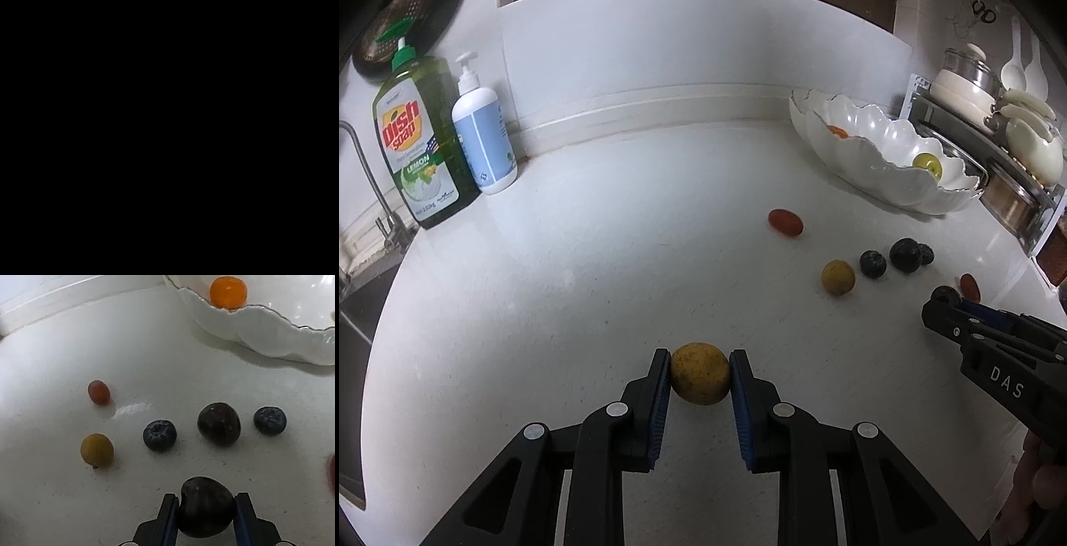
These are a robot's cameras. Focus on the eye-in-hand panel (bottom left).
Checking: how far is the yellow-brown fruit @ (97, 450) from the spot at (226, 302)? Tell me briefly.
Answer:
Approximately 216 millimetres.
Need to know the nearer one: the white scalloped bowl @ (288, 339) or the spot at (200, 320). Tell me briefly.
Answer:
It looks like the white scalloped bowl @ (288, 339) is nearer.
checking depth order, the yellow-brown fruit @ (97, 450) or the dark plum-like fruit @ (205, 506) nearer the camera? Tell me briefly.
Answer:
It's the dark plum-like fruit.
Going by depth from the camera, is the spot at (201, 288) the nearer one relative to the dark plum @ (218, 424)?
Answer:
no
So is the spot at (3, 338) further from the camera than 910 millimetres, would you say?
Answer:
no
